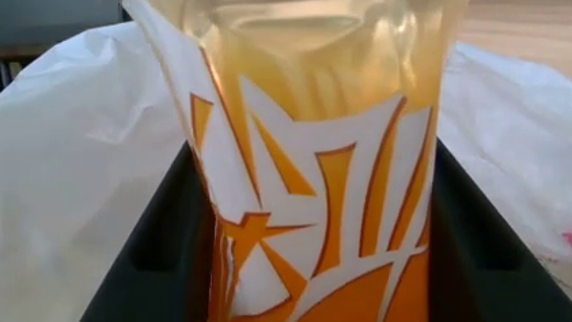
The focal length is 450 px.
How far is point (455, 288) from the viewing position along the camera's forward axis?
8.1 centimetres

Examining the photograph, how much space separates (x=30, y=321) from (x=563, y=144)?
214mm

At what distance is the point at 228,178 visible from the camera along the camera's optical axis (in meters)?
0.08

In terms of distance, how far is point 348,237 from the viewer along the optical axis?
7.8cm

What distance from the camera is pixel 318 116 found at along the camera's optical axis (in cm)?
7.3

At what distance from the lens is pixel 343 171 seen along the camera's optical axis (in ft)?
0.25

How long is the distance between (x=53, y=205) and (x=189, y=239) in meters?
0.07

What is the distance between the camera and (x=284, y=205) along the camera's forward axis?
77 millimetres

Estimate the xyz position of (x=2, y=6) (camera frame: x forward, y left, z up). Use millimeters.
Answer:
(391, 258, 141)

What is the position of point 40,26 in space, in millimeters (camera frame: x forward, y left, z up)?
(390, 222, 121)

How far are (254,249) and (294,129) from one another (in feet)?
0.08

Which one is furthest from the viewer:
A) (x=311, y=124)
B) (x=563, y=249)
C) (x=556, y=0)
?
(x=556, y=0)

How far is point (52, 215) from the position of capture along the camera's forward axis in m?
0.13

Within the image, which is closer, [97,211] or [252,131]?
[252,131]

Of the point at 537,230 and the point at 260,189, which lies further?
the point at 537,230

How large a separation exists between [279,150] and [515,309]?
45mm

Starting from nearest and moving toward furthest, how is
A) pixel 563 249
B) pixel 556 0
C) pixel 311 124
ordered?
pixel 311 124 → pixel 563 249 → pixel 556 0

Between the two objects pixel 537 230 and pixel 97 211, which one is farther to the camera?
pixel 537 230

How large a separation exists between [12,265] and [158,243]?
6.6 centimetres

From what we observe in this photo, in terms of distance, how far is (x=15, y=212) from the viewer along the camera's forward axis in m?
0.12

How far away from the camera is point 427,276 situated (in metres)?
0.09

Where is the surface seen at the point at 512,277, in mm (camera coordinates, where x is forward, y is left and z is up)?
(76, -39, -20)
